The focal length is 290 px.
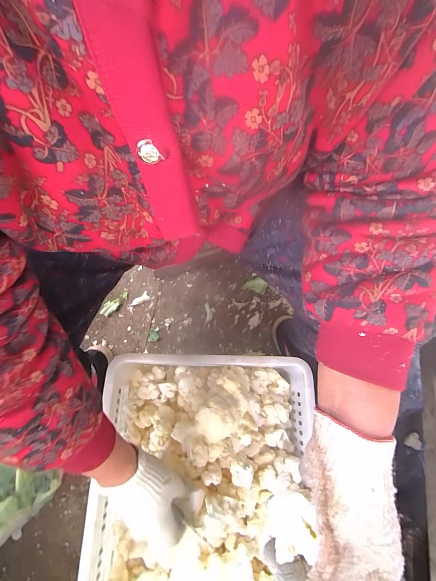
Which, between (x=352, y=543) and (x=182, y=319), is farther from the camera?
(x=182, y=319)

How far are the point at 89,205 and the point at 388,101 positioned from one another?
0.196 meters

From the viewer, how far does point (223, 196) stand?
22.7 centimetres

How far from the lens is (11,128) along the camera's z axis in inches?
5.77

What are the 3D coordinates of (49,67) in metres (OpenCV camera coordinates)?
(-0.083, -0.109, 0.143)

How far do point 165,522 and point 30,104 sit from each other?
458 millimetres

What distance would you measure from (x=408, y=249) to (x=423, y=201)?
0.041 metres

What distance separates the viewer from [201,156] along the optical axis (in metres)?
0.183

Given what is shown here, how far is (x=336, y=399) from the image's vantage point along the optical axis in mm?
248

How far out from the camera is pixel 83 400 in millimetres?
291

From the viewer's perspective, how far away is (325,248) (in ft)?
0.892

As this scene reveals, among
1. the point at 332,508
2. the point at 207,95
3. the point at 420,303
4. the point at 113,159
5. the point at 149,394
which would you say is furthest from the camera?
the point at 149,394

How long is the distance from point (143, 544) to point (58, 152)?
60.8cm

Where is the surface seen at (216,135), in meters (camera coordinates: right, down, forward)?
(-0.001, -0.093, 0.175)

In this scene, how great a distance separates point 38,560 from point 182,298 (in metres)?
0.665

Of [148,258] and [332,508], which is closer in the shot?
[332,508]

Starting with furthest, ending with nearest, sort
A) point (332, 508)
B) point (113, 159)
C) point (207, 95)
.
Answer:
point (332, 508)
point (113, 159)
point (207, 95)

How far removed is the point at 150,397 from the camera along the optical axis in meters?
0.551

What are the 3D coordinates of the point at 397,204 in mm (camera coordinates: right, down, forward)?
(144, -69, 235)

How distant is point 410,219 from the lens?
0.774 feet

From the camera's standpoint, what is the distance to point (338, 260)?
0.258m

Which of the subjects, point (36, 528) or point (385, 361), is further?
point (36, 528)

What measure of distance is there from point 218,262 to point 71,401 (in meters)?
0.622
